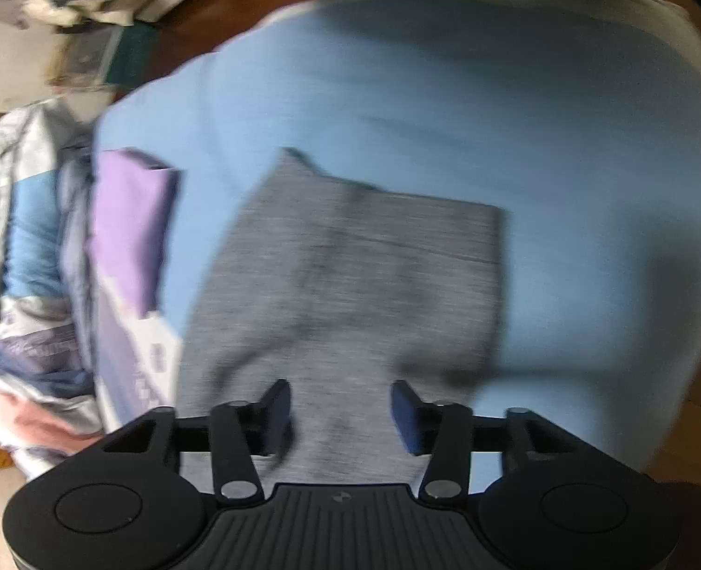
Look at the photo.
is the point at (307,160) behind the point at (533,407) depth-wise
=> Yep.
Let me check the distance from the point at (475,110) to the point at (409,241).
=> 9.7 cm.
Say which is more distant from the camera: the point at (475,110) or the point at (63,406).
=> The point at (63,406).
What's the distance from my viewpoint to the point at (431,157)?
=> 20.7 cm.
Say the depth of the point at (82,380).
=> 64.3 cm.
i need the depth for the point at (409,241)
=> 21.3 cm.
